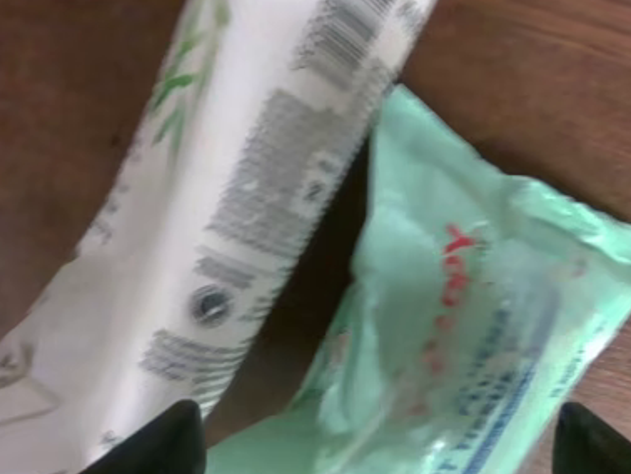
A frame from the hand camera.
- Does the green packet seen at <503, 276> appear on the left or right relative to the tool tip?
- Right.
- Based on the wrist camera, what up or down move of the end effector aligns it with the green packet seen at <503, 276>?
- Up by 0.017 m.
- How far does the TCP still need to travel forward to reach the level of the green packet seen at <503, 276>?
- 0.026 m.
